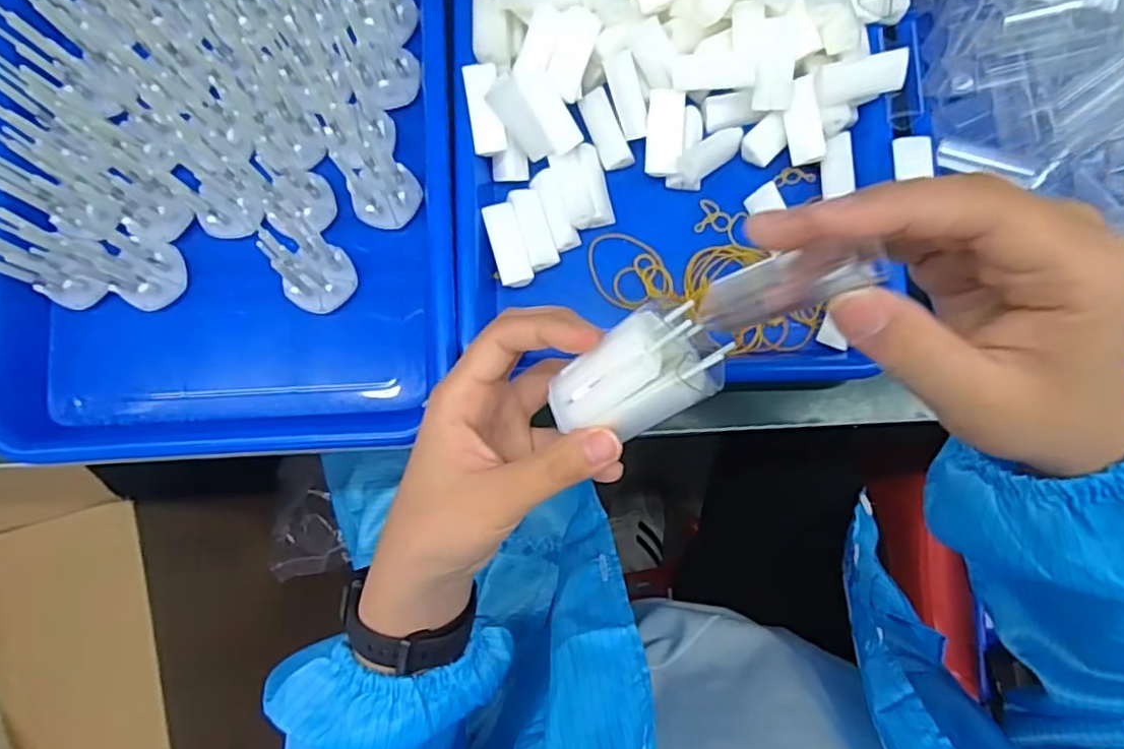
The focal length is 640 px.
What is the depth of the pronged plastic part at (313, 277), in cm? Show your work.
Endpoints: (258, 231), (355, 293)
Physical size ≈ 6.0 cm
Size in pixels = √((355 - 258)² + (293 - 231)²) = 115 px
Depth = focal length × physical size / size in pixels = 640 × 6.0 / 115 = 33.4 cm
